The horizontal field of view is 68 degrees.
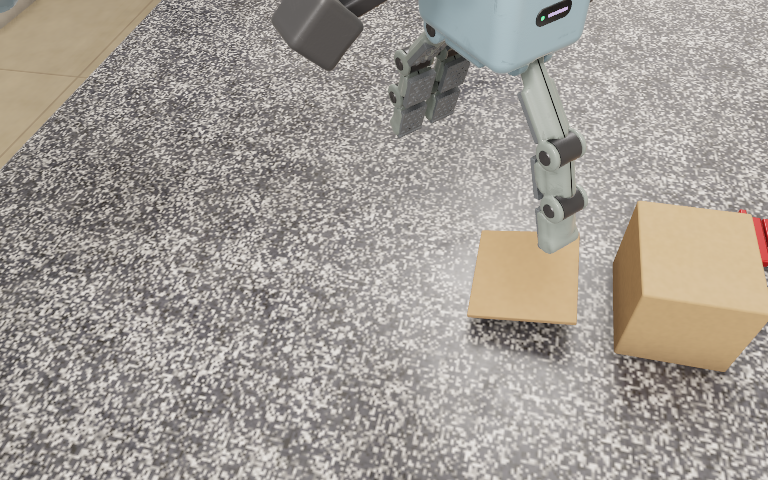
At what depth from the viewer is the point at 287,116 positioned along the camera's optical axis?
2.162ft

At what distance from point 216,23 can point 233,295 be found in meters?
0.477

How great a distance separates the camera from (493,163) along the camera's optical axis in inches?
23.16

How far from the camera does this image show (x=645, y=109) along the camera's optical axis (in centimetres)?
62.9

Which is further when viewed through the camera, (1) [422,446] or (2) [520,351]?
(2) [520,351]

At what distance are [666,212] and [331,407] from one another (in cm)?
28.9

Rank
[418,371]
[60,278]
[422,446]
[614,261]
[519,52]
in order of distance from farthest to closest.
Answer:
[60,278] → [614,261] → [418,371] → [422,446] → [519,52]

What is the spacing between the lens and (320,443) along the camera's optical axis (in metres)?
0.412

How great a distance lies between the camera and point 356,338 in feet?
1.527

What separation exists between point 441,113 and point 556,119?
12.7 cm

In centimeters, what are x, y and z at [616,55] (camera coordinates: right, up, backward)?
(28.3, 22.4, -69.8)

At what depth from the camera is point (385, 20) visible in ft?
2.568

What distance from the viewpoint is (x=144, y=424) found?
429 millimetres

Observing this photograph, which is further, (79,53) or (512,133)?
(79,53)

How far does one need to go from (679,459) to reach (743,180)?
30.0cm

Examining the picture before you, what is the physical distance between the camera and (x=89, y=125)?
0.670 m

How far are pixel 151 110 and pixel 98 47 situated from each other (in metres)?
1.965

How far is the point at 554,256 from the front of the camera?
1.536 ft

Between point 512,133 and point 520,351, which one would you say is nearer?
point 520,351

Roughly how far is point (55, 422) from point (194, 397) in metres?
0.105

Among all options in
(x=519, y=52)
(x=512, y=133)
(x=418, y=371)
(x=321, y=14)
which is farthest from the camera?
(x=512, y=133)

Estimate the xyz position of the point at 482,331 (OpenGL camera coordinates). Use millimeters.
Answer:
(79, -74, -463)

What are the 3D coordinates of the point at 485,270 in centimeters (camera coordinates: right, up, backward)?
(8.4, -2.5, -47.5)
